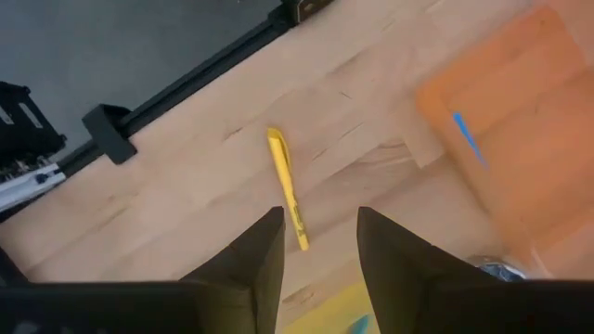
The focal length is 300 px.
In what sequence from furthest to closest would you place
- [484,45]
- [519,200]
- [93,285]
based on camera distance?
[519,200] > [484,45] > [93,285]

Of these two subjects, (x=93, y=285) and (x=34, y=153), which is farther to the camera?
(x=34, y=153)

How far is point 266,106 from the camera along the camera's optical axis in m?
0.312

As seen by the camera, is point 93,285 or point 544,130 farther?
point 544,130

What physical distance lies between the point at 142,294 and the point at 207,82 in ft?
0.986

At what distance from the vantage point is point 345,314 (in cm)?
34.4

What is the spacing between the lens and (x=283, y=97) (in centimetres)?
31.2

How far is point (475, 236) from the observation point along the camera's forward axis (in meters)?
0.334

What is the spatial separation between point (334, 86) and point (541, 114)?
8.79 inches

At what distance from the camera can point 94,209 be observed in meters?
0.326

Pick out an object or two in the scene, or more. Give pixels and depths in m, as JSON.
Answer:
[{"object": "yellow marker", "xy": [289, 188], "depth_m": 0.319}]

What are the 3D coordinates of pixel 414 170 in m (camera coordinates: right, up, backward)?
(0.129, -0.001, -0.323)

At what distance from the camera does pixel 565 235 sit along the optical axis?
0.336 metres

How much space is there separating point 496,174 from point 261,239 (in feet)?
1.107

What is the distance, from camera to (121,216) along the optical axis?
32.7cm

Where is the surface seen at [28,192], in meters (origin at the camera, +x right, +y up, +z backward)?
(-0.269, -0.023, -0.302)

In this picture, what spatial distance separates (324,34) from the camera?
11.96 inches

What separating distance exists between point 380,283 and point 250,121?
0.254m
